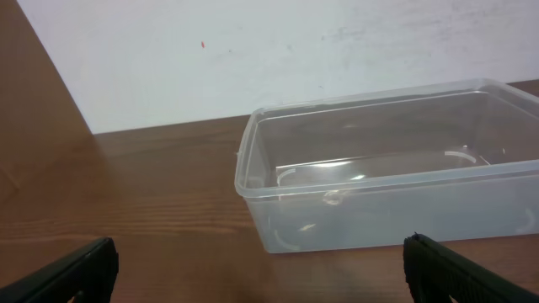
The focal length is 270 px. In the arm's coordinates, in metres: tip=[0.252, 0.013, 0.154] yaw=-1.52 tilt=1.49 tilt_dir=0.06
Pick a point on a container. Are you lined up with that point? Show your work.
Container: pixel (369, 168)
Spot straight below the gripper: below the picture
Offset right in the picture: about 0.117 m
Offset up in the picture: about 0.257 m
Picture right, in the arm's axes = (cos(yaw), sin(yaw)) = (cos(-1.52), sin(-1.52)) = (0.051, -0.999)
Picture up, in the arm's axes = (-sin(yaw), cos(yaw)) = (0.999, 0.051)
Move = offset right * picture right + offset up * picture up = 0.117 * (0.051, -0.999) + 0.257 * (0.999, 0.051) = (0.263, -0.104) m
Target = tip + move = (0.252, 0.013) + (0.263, -0.104) = (0.515, -0.091) m
Distance to move = sqrt(0.263^2 + (-0.104)^2) = 0.283 m
Lined up (within 0.02 m)? 0.283 >= 0.02, so no
